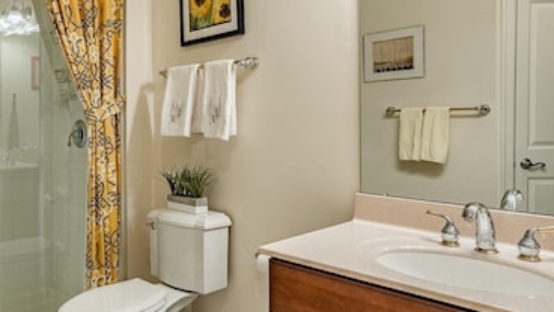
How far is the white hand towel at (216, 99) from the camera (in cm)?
205.7
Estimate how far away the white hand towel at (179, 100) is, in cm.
222.9
